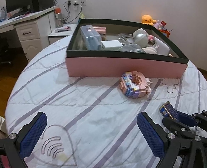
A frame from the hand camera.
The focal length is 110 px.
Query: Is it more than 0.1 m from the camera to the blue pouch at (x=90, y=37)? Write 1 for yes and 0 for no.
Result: 1
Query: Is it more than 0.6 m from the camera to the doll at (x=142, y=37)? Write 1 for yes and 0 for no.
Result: 0
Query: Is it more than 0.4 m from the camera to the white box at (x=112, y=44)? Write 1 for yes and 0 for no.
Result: 0
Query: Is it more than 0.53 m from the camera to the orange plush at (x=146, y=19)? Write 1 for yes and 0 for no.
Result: 1
